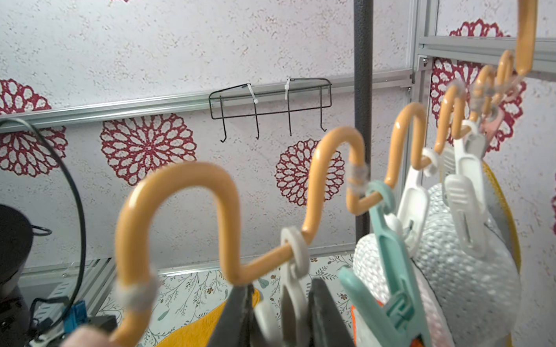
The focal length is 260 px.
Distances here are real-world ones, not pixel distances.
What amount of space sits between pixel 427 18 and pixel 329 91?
0.744 feet

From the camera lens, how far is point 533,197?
1.154ft

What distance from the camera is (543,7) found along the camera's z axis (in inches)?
11.38

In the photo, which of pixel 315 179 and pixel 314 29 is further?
pixel 314 29

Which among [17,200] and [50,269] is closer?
[17,200]

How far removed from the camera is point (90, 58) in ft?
1.680

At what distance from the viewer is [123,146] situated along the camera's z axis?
1.956ft

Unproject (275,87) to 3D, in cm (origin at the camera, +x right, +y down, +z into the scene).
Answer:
(-0.4, -16.6, 52.8)

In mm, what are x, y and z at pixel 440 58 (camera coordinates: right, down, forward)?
(314, -208, 486)

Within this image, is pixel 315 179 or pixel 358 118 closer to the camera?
pixel 315 179

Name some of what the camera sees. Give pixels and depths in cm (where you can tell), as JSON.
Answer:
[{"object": "white clothespin", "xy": [289, 298], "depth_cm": 8.5}, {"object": "hanger", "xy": [184, 174]}]

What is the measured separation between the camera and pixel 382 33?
0.511m

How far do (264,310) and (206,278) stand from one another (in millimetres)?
601

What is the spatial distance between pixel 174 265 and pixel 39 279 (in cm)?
31.8

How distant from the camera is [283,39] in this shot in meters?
0.509

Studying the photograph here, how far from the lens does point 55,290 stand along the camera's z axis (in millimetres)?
649

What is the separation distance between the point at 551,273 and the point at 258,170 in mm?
506

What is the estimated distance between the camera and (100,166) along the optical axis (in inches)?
24.20
